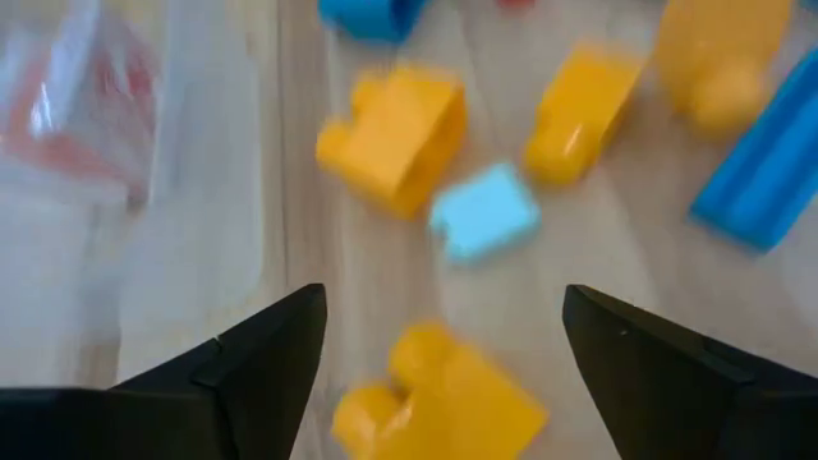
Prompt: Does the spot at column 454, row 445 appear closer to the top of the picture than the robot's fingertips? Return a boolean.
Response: False

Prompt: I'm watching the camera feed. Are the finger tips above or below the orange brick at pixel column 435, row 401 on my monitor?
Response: Above

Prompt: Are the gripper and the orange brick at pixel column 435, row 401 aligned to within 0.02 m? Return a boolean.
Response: False

